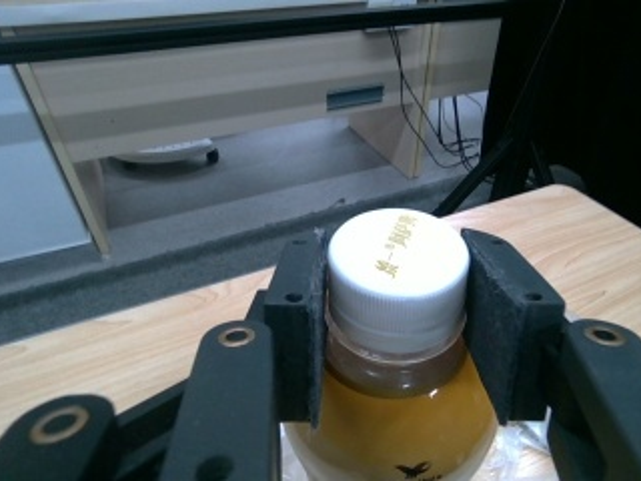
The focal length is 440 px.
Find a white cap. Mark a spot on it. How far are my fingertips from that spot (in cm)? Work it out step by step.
Where the fingertips would meet: pixel (386, 269), depth ≈ 11.4 cm
White cap: pixel (397, 251), depth ≈ 9.2 cm
Forward = object depth − fingertip depth = 9.2 − 11.4 = -2.2 cm
Right of the fingertips ≈ 0.1 cm
Down from the fingertips ≈ -0.5 cm
Total distance = √(forward² + right² + down²) = √((-2.2)² + 0.1² + (-0.5)²) = 2.3 cm
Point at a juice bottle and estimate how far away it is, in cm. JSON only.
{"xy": [409, 425], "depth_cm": 8.9}
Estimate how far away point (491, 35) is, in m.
1.593
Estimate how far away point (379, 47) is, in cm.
143.0
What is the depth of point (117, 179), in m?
1.774
